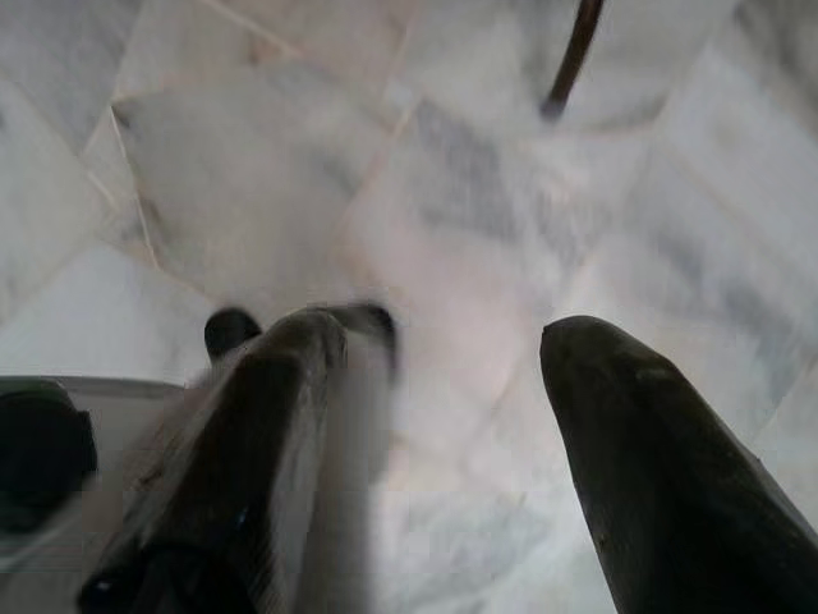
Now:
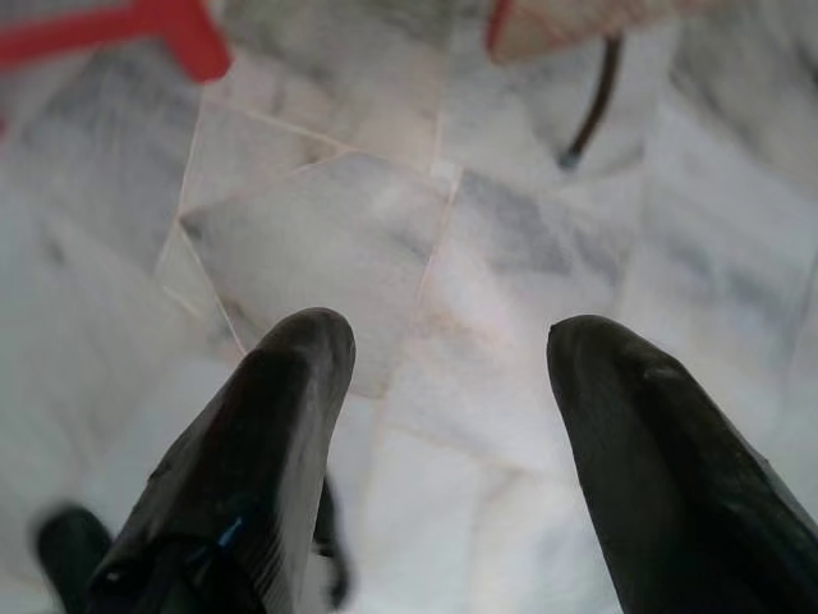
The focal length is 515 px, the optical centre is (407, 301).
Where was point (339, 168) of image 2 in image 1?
[281, 74]
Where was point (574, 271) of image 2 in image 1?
[523, 242]
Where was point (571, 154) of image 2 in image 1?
[553, 101]
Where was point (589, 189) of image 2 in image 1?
[571, 147]
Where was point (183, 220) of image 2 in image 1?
[116, 107]
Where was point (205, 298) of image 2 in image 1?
[124, 191]
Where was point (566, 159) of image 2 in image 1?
[548, 105]
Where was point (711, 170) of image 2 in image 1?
[753, 149]
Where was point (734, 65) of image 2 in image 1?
out of view
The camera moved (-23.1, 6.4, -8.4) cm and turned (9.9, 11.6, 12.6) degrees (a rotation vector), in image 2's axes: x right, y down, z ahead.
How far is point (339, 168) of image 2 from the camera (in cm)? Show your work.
Same point in image 1: (281, 74)
Lens distortion: small
Without the rotation = (281, 74) rotated by (-9.9, -11.6, -12.6) degrees = (135, 204)
Shift in x = 135 - 339 = -204 px
Pixels from centre = 135 - 407 = -272 px
Depth = (focal length * move right - pixels from centre * move ahead) / shift = (515 * (-23.1) - (-272) * (-8.4)) / (-204) = (-11896.5 - 2284.8) / (-204) = -14181.3 / (-204) = 69.5 cm
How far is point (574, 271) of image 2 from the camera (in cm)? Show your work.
Same point in image 1: (523, 242)
Lens distortion: small
Without the rotation = (523, 242) rotated by (-9.9, -11.6, -12.6) degrees = (411, 319)
Shift in x = 411 - 574 = -163 px
Pixels from centre = 411 - 407 = 4 px
Depth = (focal length * move right - pixels from centre * move ahead) / shift = (515 * (-23.1) - 4 * (-8.4)) / (-163) = (-11896.5 - (-33.6)) / (-163) = -11862.9 / (-163) = 72.8 cm
